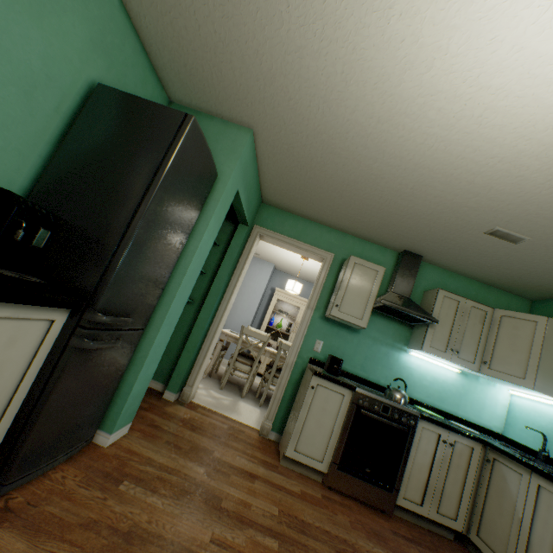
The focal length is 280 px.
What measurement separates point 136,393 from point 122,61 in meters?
2.18

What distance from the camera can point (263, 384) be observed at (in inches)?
164

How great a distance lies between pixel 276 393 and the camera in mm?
3053

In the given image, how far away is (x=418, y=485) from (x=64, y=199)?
3.36 meters

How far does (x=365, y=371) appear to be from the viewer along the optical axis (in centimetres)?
311

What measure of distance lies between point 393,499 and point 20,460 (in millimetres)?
2635

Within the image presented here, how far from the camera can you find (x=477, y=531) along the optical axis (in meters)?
2.25

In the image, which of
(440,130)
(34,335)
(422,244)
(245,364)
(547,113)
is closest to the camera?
(34,335)

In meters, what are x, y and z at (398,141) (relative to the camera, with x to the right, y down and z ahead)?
(0.79, -0.87, 1.78)

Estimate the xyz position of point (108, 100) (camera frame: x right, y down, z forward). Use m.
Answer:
(-0.94, -0.98, 1.55)

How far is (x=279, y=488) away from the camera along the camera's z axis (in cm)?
211

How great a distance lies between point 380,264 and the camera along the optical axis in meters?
3.34

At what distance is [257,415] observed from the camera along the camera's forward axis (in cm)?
357

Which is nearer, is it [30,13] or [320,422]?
[30,13]

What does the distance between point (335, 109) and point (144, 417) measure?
2784mm

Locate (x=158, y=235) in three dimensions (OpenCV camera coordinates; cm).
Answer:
(-68, -24, 159)

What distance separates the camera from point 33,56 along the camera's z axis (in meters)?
1.28

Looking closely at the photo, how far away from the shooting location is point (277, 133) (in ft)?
7.07

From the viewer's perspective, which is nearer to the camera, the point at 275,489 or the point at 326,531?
the point at 326,531

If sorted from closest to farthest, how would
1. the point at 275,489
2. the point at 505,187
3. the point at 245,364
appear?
the point at 505,187 < the point at 275,489 < the point at 245,364

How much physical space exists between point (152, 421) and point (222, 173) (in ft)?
7.05

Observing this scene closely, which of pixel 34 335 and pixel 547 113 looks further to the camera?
pixel 547 113

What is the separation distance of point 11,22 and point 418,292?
3.72 m
